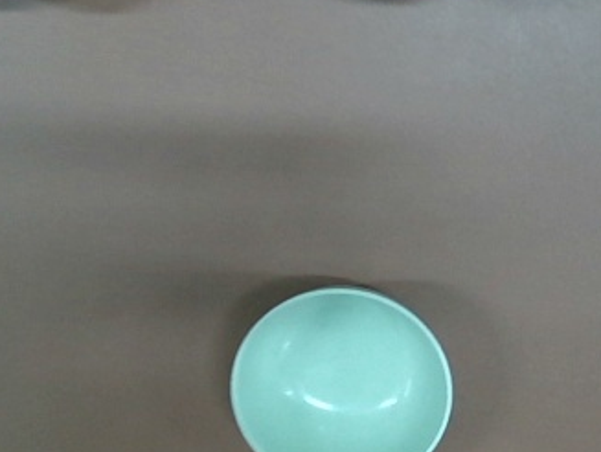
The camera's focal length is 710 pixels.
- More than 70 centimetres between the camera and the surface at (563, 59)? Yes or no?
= no
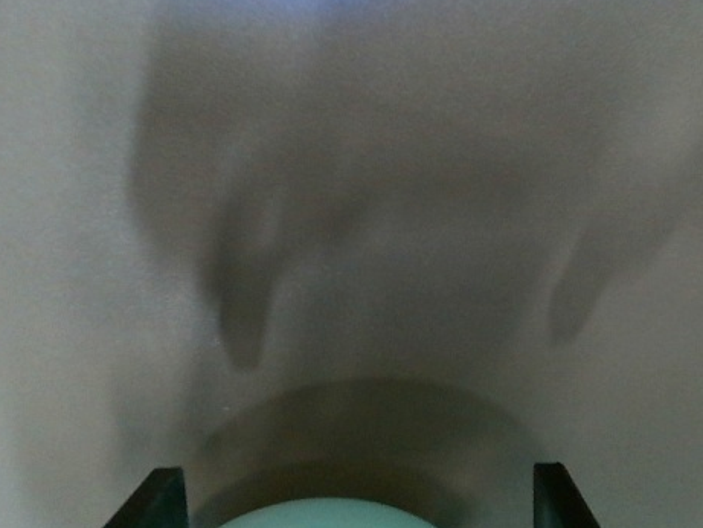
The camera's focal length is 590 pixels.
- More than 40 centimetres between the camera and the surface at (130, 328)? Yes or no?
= no
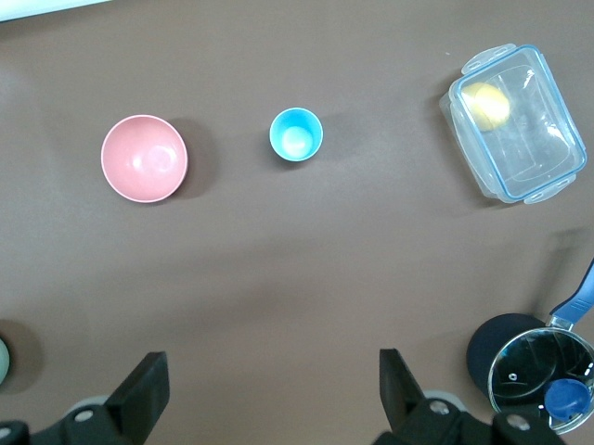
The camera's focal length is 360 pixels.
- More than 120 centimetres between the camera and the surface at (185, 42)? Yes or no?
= no
